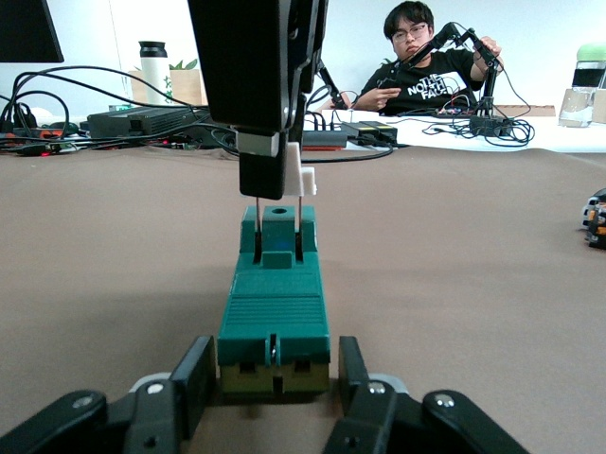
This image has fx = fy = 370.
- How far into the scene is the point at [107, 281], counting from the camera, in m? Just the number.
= 0.236
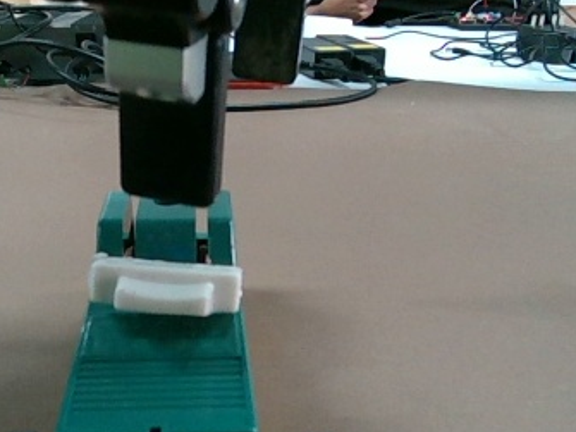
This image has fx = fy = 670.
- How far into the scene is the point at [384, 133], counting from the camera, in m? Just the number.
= 0.504
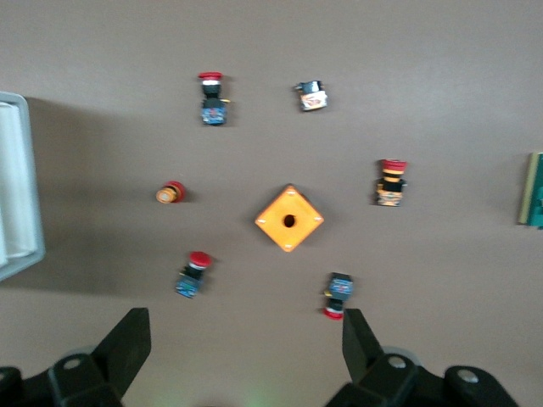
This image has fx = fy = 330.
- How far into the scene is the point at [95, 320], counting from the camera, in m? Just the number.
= 0.627
